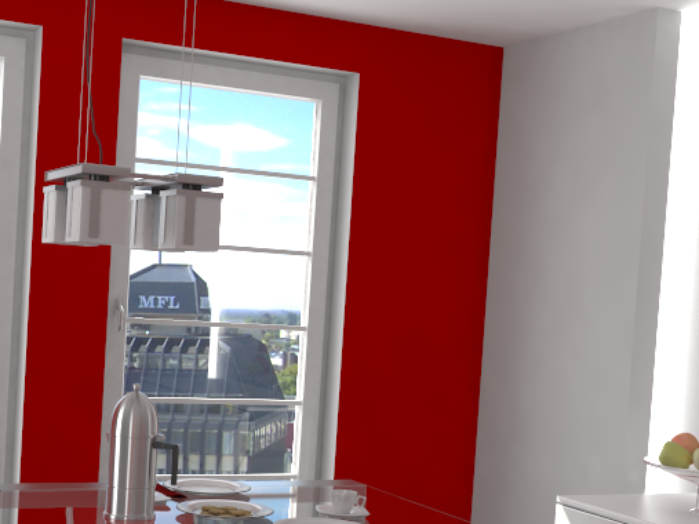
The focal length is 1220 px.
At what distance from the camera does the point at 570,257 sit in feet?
15.9

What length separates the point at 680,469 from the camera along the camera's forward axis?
12.2 ft

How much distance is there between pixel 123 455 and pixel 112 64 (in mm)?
2356

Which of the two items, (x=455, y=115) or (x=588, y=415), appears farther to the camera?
(x=455, y=115)

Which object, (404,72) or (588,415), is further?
(404,72)

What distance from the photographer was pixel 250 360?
16.3 feet

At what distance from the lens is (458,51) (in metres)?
5.26

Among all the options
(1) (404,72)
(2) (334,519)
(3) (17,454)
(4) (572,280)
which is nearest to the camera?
(2) (334,519)

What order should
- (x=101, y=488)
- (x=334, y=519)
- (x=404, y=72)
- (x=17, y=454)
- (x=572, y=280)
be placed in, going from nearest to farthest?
(x=334, y=519)
(x=101, y=488)
(x=17, y=454)
(x=572, y=280)
(x=404, y=72)

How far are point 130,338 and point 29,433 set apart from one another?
0.55 metres

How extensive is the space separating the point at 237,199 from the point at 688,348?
1.82 m

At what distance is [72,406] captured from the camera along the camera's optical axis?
4481 mm

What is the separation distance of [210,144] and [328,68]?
57cm

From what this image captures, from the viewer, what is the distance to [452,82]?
5249 millimetres

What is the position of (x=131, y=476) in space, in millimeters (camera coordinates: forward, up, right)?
(2529, -450, -458)

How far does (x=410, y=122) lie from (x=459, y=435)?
1.35 metres

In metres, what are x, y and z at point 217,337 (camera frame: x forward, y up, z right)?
(4.89, -0.30, -0.53)

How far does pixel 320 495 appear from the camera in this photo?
9.87 ft

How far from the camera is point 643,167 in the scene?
14.8ft

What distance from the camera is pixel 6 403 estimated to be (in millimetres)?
4475

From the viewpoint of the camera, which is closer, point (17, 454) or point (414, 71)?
point (17, 454)

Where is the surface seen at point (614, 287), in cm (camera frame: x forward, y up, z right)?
(461, -10, 98)

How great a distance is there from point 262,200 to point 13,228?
3.36 ft
